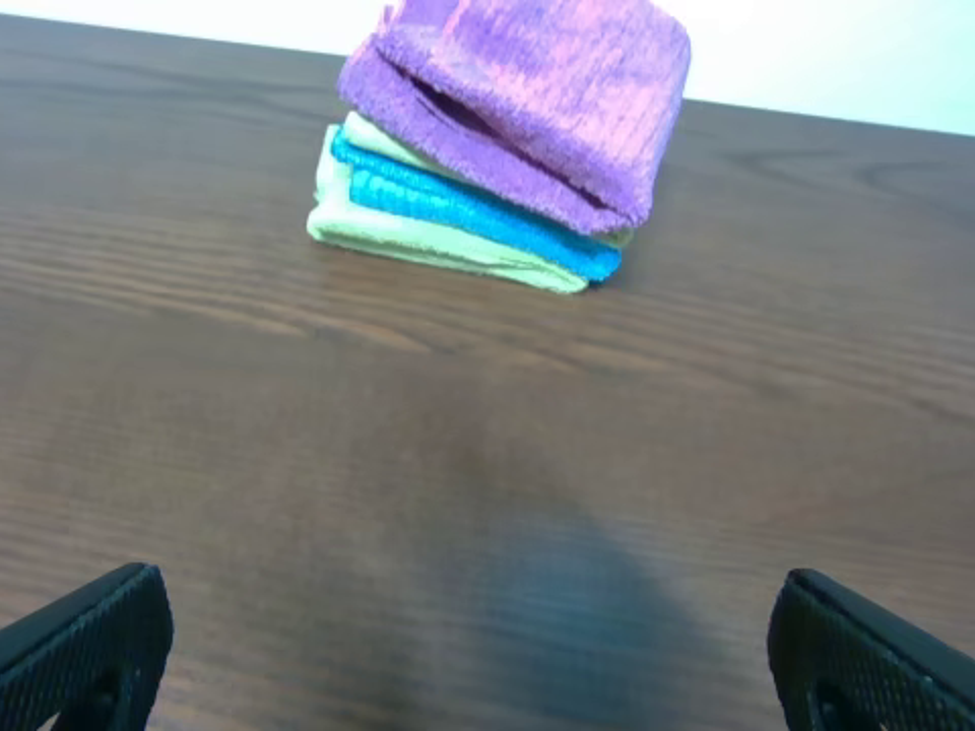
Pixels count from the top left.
* **gripper lateral delta to the blue cloth located at (x=399, y=189) (centimeters; positive means right):** -3.3
* **hand-cam up/down offset from the gripper's centerline to the blue cloth located at (x=399, y=189) (centimeters; positive means down):** -0.5
* **the pale green cloth located at (x=362, y=130) depth along approach from the jaw tips (centimeters):** 26.8
* **planar fingertip move to the pale green cloth located at (x=362, y=130) (centimeters; use signs: + is right and down):** (-4.9, -3.4)
* **fingertip approach distance the blue cloth located at (x=399, y=189) (centimeters):** 27.1
